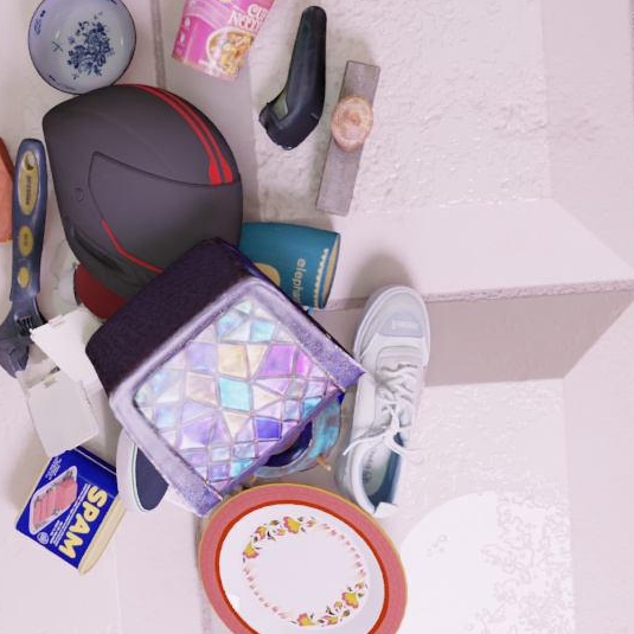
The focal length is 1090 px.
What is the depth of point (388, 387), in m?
1.075
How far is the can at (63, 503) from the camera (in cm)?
116.8
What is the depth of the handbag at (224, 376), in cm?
101.1
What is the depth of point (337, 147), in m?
0.988
